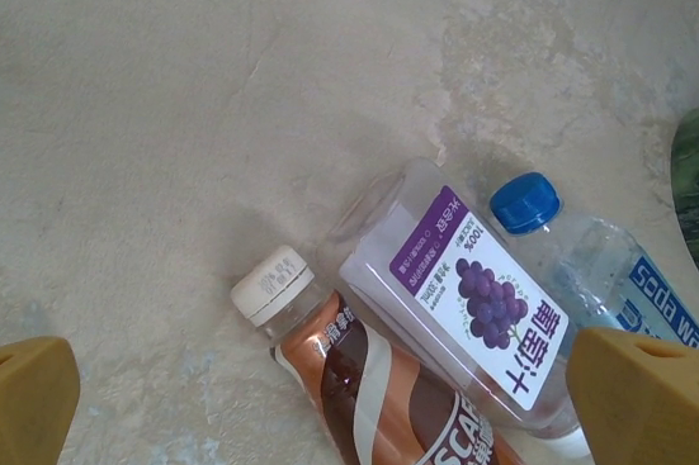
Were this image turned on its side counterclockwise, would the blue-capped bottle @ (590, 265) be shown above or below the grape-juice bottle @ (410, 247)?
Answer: Above
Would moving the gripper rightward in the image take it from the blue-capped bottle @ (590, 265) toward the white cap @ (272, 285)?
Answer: No
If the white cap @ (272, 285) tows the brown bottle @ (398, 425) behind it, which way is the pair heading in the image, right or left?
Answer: Left
